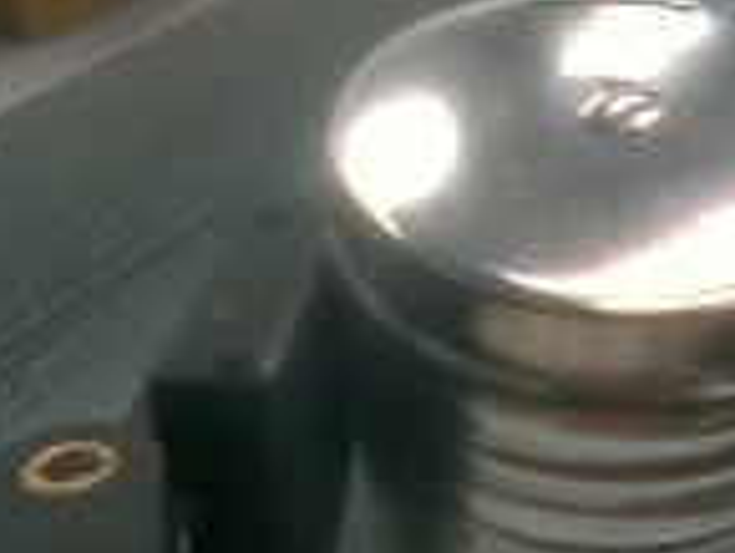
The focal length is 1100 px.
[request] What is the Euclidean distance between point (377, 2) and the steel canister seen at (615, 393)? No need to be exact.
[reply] approx. 294 millimetres
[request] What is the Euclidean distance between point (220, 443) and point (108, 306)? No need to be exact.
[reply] approx. 175 millimetres
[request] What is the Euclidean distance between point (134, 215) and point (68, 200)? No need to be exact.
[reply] approx. 20 millimetres
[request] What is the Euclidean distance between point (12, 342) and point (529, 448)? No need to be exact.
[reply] approx. 188 millimetres
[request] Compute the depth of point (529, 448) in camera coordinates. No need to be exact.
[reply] approx. 66 millimetres
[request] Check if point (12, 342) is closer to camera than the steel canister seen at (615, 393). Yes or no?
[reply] no
